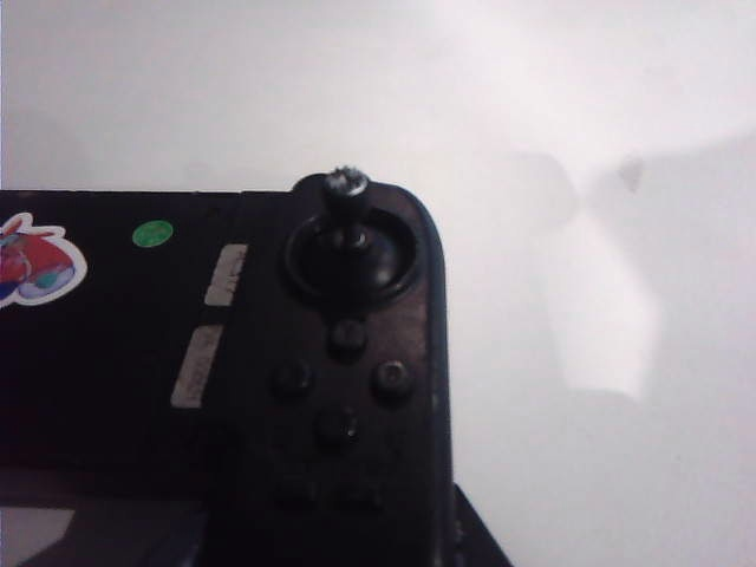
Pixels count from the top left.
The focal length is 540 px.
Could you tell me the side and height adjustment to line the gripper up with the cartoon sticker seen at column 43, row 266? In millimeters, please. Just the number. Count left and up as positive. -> (76, 16)
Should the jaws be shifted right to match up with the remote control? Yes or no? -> no
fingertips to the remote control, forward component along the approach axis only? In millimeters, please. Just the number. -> 21
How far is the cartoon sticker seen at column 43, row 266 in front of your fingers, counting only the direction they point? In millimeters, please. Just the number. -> 51
